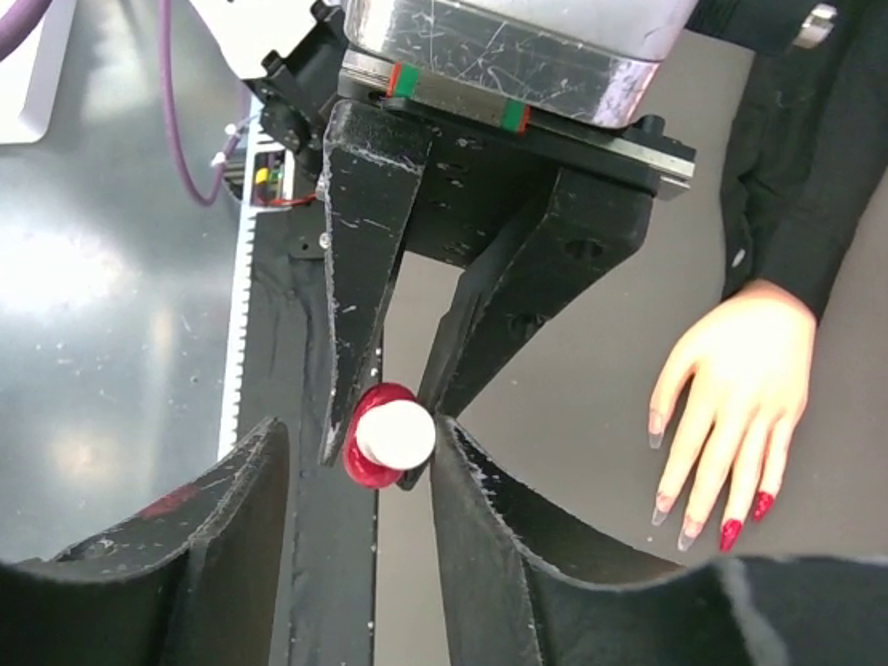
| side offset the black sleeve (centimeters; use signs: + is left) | -31 |
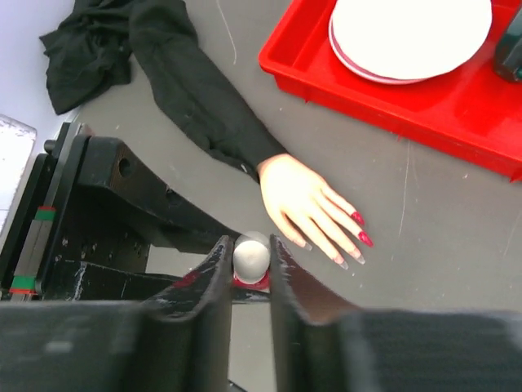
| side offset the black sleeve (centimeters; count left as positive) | +10 |
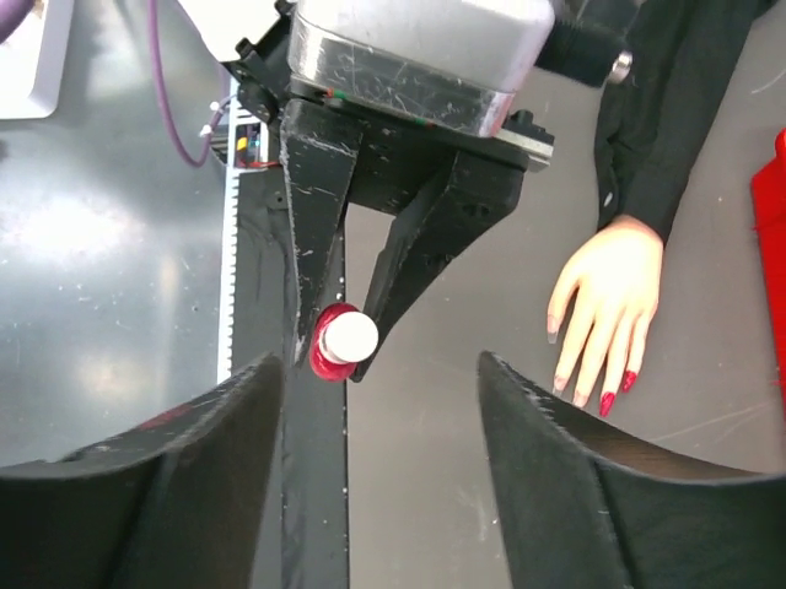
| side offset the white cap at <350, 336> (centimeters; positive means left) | +1 |
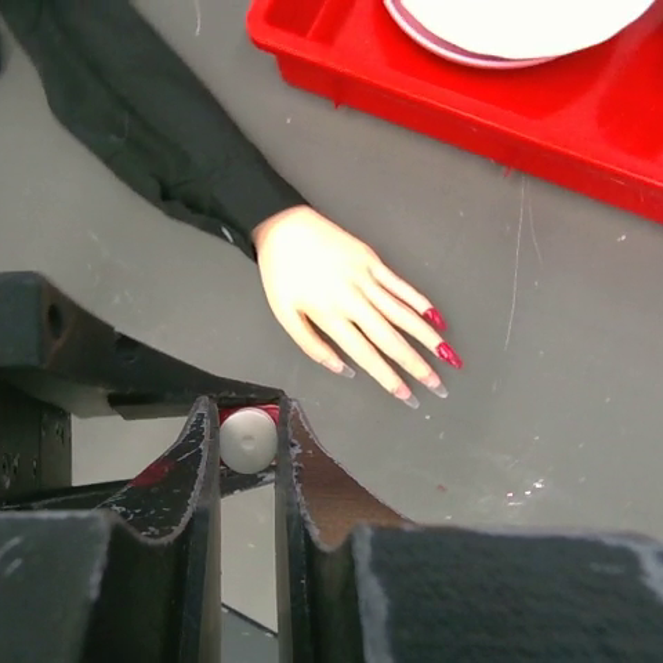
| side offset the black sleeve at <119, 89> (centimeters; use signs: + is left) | +12 |
